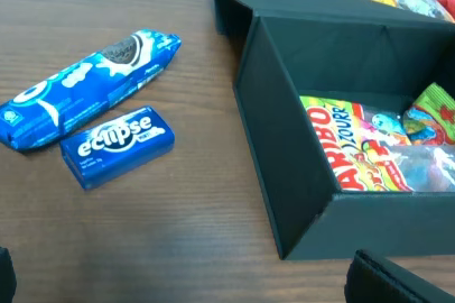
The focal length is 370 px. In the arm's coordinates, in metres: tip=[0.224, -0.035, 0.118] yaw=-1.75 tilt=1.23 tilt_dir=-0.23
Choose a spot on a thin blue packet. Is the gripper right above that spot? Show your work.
Thin blue packet: pixel (86, 89)
Going straight down, the gripper lands: below the picture
Offset right in the picture ~ -0.058 m
Offset up in the picture ~ 0.182 m
Picture right, in the arm's axes = (cos(yaw), sin(yaw)) = (cos(-1.75), sin(-1.75)) = (-0.178, -0.984)
Picture up, in the arm's axes = (-sin(yaw), cos(yaw)) = (0.984, -0.178)
Move = offset right * picture right + offset up * picture up = -0.058 * (-0.178, -0.984) + 0.182 * (0.984, -0.178) = (0.189, 0.025) m
Goal = tip + move = (0.224, -0.035) + (0.189, 0.025) = (0.413, -0.010) m
Distance to move = sqrt(0.189**2 + 0.025**2) = 0.191 m
Lined up (within 0.02 m)? 0.191 >= 0.02, so no
